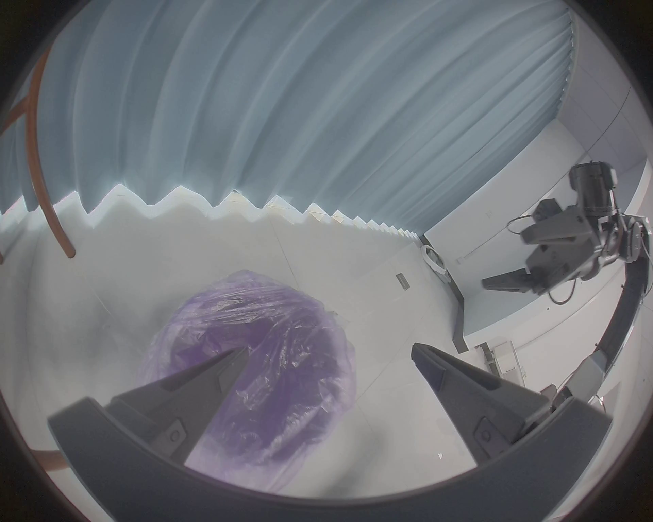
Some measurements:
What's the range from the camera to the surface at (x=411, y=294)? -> 1.127 meters
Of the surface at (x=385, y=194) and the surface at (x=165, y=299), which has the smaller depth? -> the surface at (x=165, y=299)
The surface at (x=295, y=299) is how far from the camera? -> 0.246 meters
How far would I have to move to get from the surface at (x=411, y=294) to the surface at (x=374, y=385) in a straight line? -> 0.758 meters
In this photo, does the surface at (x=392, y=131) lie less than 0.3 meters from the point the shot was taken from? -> no
